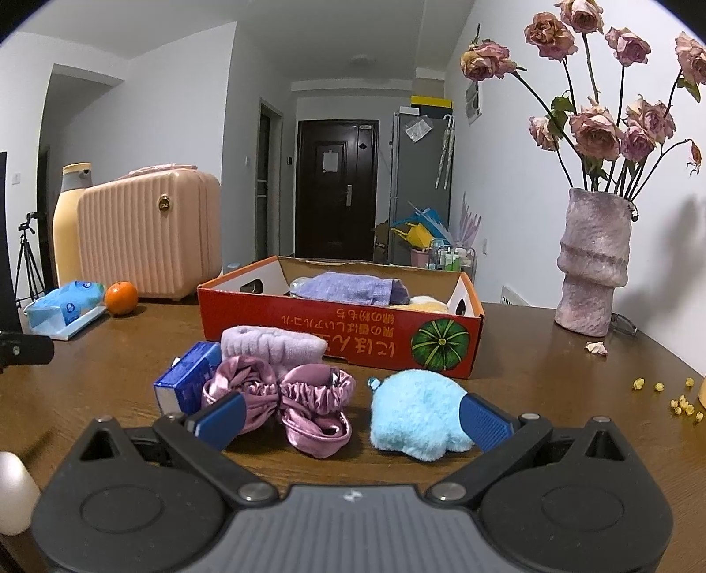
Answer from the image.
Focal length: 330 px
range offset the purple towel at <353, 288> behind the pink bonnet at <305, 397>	16.8 cm
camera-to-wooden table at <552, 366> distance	36.2 cm
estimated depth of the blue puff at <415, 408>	23.1 cm
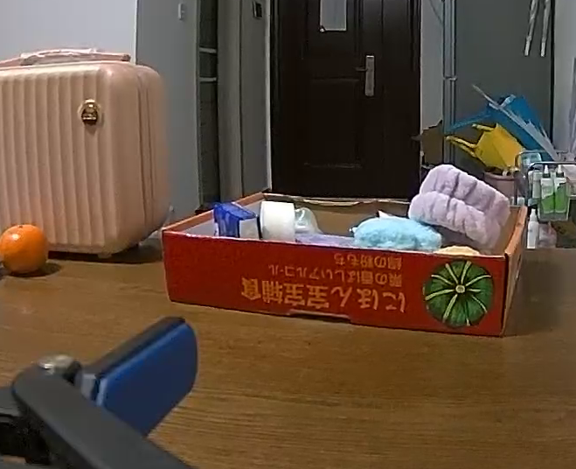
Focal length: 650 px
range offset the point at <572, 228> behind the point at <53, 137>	141.5 cm
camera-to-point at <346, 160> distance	519.3 cm
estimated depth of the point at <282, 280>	58.6 cm
